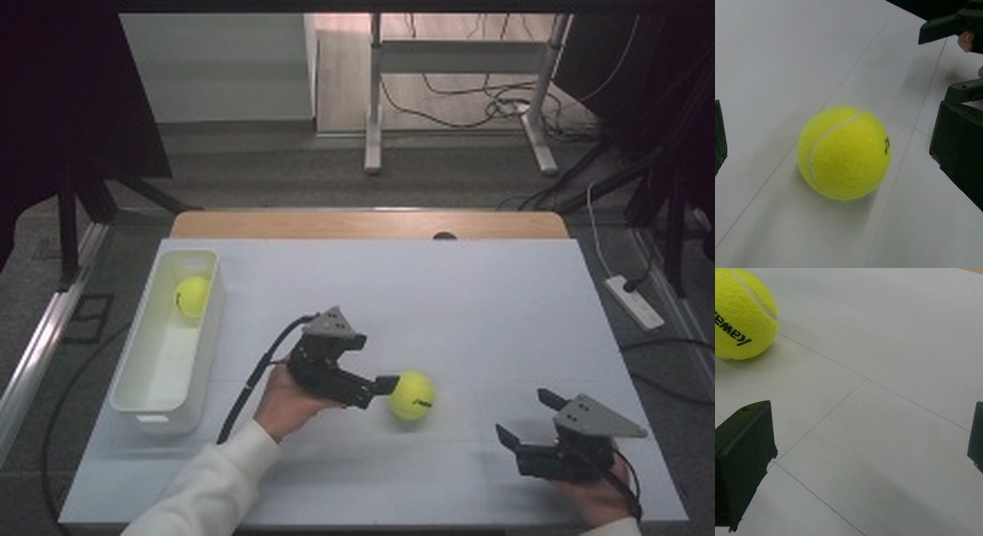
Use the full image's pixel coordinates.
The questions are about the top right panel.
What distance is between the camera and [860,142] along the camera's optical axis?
0.148m

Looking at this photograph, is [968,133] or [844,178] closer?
[968,133]

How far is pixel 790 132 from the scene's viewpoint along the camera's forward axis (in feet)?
0.677

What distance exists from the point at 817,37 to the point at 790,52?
52mm

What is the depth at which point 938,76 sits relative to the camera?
1.140 feet

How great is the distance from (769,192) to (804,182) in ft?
0.095

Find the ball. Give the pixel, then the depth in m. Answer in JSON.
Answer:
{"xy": [844, 152], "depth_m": 0.145}

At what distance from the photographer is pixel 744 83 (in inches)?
8.57

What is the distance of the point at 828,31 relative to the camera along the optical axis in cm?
31.8

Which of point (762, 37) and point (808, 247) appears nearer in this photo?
point (808, 247)

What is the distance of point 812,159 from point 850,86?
0.140 m

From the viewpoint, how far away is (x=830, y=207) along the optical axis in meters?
0.183

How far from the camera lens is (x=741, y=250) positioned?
144 millimetres

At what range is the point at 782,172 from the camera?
0.184 meters

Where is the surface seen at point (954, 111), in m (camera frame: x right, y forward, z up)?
(0.037, 0.093, 0.008)

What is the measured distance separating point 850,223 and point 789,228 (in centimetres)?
4.6

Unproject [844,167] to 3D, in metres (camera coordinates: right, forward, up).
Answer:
(-0.004, 0.146, -0.020)

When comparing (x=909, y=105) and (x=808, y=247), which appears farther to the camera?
(x=909, y=105)
